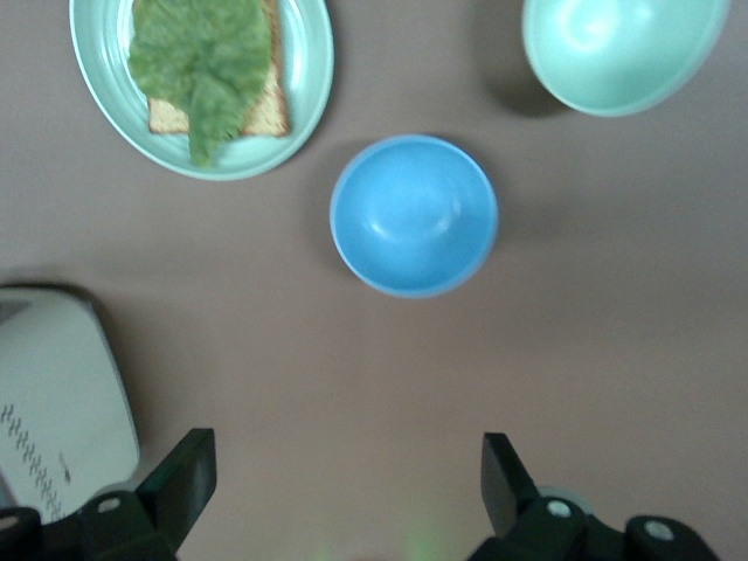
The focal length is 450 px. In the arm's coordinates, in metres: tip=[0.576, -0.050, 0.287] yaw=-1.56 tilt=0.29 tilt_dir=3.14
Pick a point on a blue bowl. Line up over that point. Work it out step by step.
Blue bowl: at (414, 209)
Going straight down, the gripper lands at: (366, 245)
Error right in the image ≈ 0.043 m
Error up in the image ≈ 0.029 m
Image right, in the arm's axes = (cos(yaw), sin(yaw)) = (cos(-1.56), sin(-1.56)) = (0.011, -1.000)
Image up, in the arm's axes = (-sin(yaw), cos(yaw)) = (1.000, 0.011)
Move = error right · image right + error up · image up = 0.043 · (0.011, -1.000) + 0.029 · (1.000, 0.011) = (0.029, -0.043) m
Target = tip + move = (0.576, -0.050) + (0.029, -0.043) = (0.605, -0.093) m
Distance to move = √(0.029² + (-0.043)²) = 0.052 m
Lined up before the move (within 0.02 m)? 0.052 ≥ 0.02, so no
